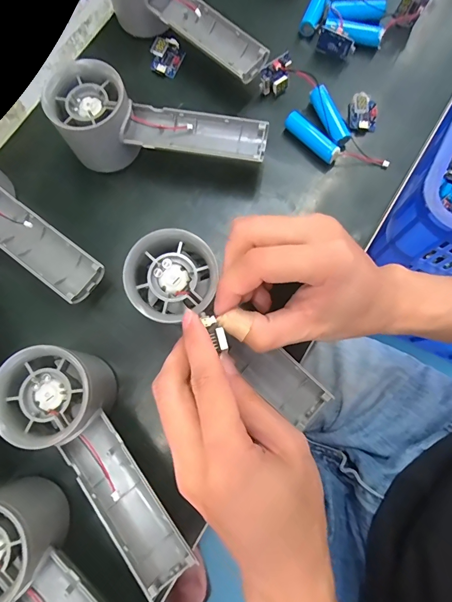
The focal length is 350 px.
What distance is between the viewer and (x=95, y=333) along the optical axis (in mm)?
286

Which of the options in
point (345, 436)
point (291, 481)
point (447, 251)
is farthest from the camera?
point (447, 251)

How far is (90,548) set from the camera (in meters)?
0.246

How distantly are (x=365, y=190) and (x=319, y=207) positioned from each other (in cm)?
4.0

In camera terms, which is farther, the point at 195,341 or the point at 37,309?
the point at 37,309

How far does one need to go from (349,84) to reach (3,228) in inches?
12.65

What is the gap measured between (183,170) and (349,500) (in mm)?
367

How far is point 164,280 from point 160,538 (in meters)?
0.161

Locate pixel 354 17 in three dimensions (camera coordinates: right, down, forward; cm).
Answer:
(11.1, -24.6, 30.6)

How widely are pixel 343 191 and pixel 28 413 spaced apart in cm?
27.4

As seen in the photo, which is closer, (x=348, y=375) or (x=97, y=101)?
(x=97, y=101)

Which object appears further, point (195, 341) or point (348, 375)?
point (348, 375)

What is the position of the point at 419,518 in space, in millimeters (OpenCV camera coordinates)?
(168, 190, 307)

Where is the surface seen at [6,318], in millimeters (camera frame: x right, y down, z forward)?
(-172, 14, 276)

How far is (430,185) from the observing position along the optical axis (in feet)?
1.293

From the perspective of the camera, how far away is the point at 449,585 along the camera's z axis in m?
0.263

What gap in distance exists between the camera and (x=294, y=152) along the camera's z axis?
0.300 meters

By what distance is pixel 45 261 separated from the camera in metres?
0.258

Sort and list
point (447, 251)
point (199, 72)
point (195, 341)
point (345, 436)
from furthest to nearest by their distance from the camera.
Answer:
point (447, 251), point (345, 436), point (199, 72), point (195, 341)

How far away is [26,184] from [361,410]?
0.382m

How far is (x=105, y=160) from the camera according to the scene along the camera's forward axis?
279 mm

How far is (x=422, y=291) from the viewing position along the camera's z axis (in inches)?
9.78

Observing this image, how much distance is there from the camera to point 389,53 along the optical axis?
31.9 cm
